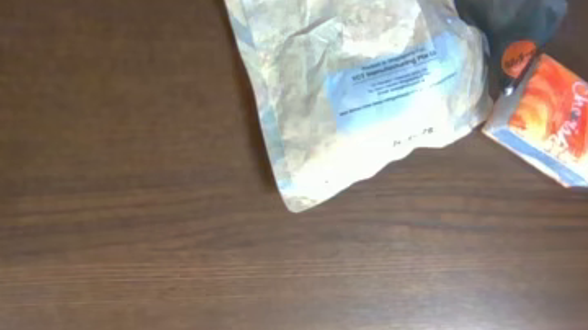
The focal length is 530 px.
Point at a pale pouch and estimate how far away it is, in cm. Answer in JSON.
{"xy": [360, 49], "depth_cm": 28.5}
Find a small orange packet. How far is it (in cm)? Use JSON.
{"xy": [556, 121], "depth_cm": 31.0}
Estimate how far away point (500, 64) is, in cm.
30.7
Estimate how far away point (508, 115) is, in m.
0.31
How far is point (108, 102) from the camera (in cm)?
29.6
